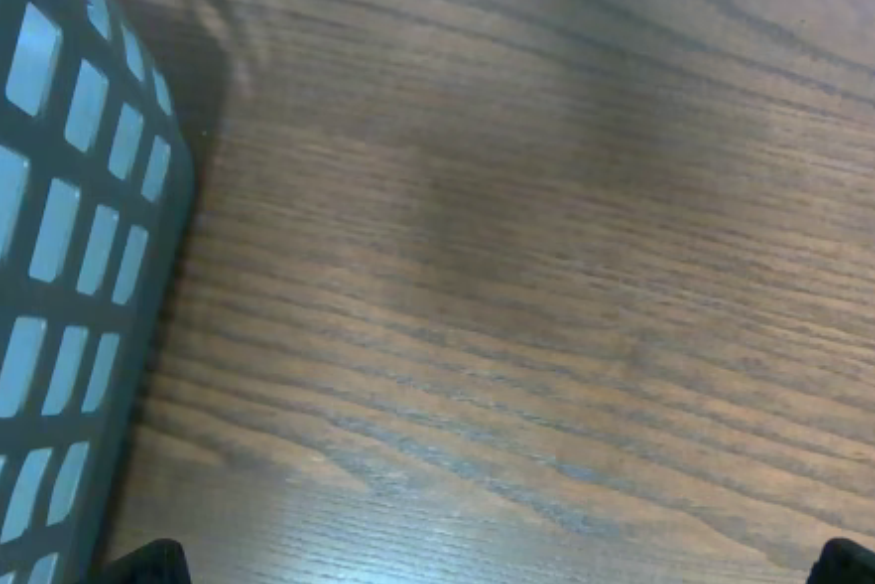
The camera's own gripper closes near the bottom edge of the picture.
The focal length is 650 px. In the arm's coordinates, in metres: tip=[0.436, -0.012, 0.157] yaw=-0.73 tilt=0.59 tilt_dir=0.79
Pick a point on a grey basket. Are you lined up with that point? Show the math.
Grey basket: at (26, 159)
Spot straight below the gripper: (480, 486)
Error right in the image ≈ -0.108 m
Error up in the image ≈ 0.082 m
Image right, in the arm's axes = (cos(yaw), sin(yaw)) = (cos(-0.73), sin(-0.73)) = (0.745, -0.667)
Image up, in the arm's axes = (-sin(yaw), cos(yaw)) = (0.667, 0.745)
Move = error right × image right + error up × image up = -0.108 × (0.745, -0.667) + 0.082 × (0.667, 0.745) = (-0.026, 0.133) m
New position = tip + move = (0.436, -0.012) + (-0.026, 0.133) = (0.410, 0.121) m
Length of the move = √((-0.026)² + 0.133²) = 0.136 m
Lined up (within 0.02 m)? 0.136 ≥ 0.02, so no
